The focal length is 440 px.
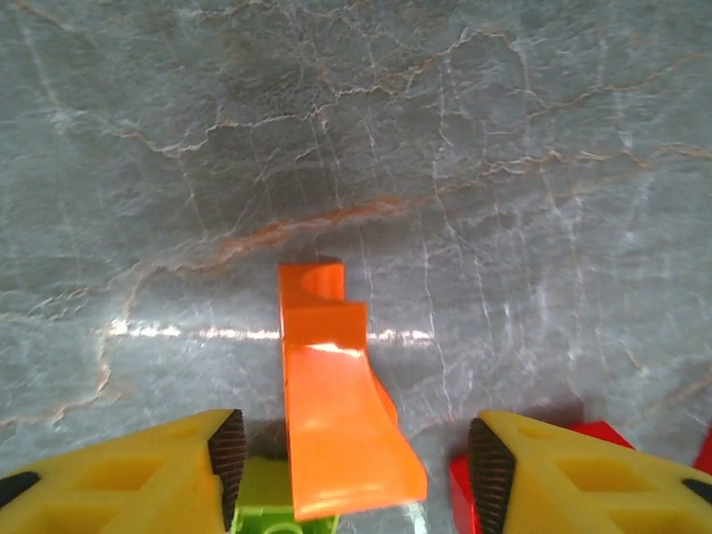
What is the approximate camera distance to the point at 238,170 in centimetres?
11.6

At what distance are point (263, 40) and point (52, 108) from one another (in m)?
0.052

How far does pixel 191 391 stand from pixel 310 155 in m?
0.080

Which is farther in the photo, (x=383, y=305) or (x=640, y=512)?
(x=383, y=305)

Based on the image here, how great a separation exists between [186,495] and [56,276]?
0.082 meters

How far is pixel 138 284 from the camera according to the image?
12.0 cm

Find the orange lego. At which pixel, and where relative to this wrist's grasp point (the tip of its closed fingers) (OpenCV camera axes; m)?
[334,412], offset (-0.005, 0.001, 0.015)

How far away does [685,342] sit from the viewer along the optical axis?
0.168m

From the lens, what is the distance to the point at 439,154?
0.125m

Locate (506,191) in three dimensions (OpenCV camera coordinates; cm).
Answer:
(4.7, -2.3, 13.2)

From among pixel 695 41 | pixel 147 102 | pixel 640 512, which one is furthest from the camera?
pixel 695 41

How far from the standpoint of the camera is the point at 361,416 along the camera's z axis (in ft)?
0.363

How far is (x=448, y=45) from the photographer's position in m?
0.115

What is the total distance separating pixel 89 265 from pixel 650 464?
0.129 metres

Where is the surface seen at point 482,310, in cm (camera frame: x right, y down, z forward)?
(4.4, 1.4, 14.5)

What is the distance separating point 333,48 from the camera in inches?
4.34

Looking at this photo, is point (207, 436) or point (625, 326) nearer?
point (207, 436)

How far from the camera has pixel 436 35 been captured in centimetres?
11.4
